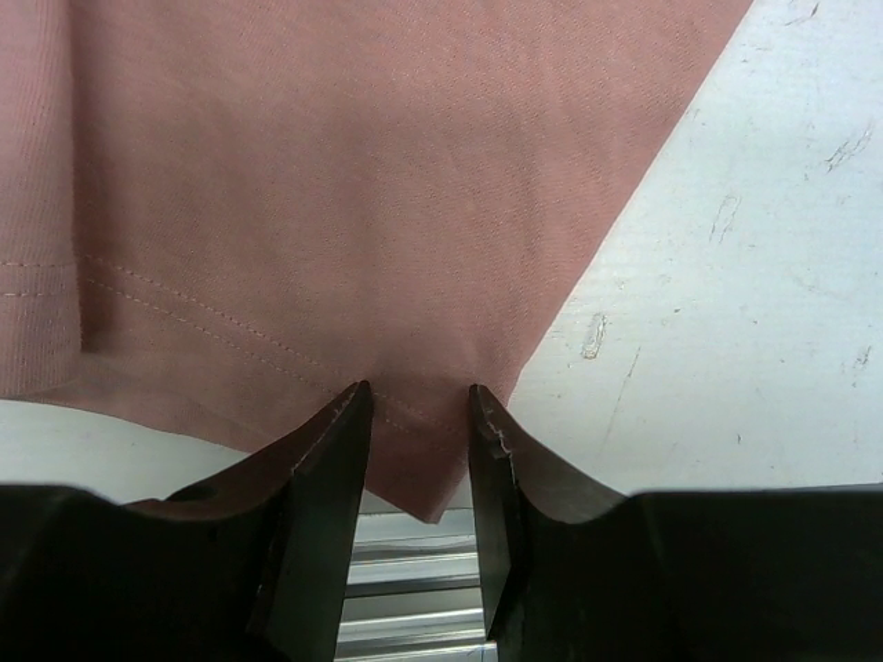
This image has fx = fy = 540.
Prompt: Robot self-check: advance 6.3 cm in gripper direction; still short of the cloth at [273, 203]?
Response: nope

Prompt: The cloth: left or right of the hand?
Response: left

